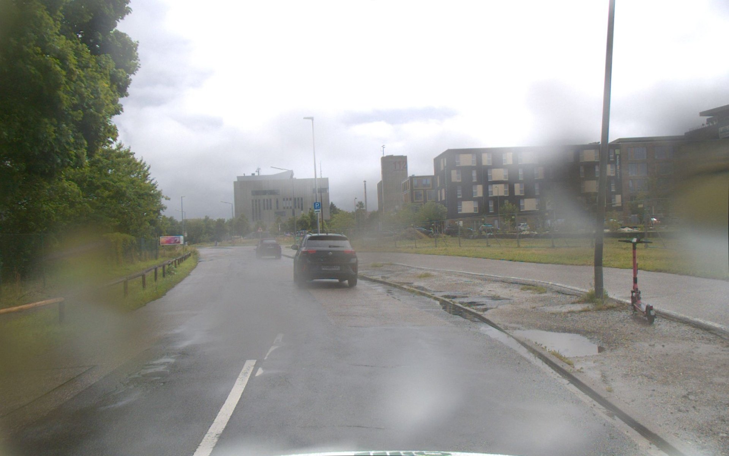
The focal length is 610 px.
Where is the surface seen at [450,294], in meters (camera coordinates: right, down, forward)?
(1.99, 1.66, 15.27)

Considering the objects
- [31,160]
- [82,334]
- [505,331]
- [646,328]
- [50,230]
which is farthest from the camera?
[50,230]

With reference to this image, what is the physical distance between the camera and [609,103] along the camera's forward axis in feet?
35.8

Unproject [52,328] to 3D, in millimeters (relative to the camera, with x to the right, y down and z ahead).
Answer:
(-5518, 1717, 10626)

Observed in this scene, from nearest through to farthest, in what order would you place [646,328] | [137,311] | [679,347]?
[679,347] < [646,328] < [137,311]

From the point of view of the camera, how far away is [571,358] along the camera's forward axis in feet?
23.9

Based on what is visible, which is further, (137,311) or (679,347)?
(137,311)

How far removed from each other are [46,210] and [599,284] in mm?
22949

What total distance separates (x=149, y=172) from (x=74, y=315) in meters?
43.2

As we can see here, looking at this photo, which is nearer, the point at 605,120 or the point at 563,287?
the point at 605,120

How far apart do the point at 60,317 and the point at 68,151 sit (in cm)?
412

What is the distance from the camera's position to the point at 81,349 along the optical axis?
9.25m

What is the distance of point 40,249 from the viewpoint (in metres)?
28.2

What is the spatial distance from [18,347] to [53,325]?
2.41 meters

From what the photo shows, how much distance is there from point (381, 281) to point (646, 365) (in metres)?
13.7

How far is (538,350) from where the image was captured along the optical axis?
7.86m

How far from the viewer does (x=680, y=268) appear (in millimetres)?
14927

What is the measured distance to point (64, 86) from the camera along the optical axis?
13639 millimetres

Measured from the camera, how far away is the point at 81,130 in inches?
617

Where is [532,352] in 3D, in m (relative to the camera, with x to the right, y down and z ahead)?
(2.11, 1.59, 7.95)

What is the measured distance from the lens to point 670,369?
6495 millimetres

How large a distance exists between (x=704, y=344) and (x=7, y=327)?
11.5 meters
